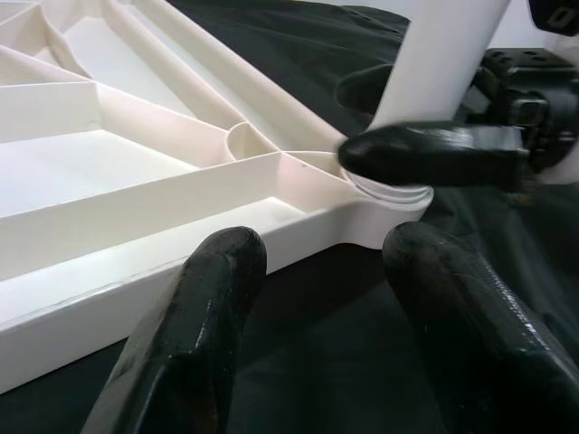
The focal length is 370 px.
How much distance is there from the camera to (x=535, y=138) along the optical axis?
15.2cm

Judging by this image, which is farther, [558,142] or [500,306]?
[558,142]

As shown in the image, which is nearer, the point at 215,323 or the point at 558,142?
the point at 215,323

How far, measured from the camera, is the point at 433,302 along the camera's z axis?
71 millimetres

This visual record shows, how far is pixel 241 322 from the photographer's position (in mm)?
79

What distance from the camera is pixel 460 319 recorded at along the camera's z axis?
6.2 cm

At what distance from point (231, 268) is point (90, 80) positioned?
10.8 cm

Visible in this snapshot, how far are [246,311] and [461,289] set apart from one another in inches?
1.82

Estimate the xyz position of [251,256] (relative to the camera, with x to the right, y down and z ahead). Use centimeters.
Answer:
(-0.9, 0.9, 8.5)

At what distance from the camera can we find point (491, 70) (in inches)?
6.30

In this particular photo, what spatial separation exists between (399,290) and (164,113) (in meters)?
0.10

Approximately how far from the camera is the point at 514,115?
0.15m

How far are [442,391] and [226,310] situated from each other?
0.04 metres

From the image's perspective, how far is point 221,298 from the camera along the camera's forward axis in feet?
0.21

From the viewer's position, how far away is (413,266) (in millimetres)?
80

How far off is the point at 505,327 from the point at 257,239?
0.192 ft

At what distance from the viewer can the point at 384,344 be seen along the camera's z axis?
8.6cm

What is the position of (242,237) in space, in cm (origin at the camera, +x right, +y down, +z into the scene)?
(-1.1, 0.5, 8.5)

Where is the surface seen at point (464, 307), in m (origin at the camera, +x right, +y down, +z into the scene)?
(0.029, 0.015, 0.061)

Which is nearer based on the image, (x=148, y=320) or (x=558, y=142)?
(x=148, y=320)
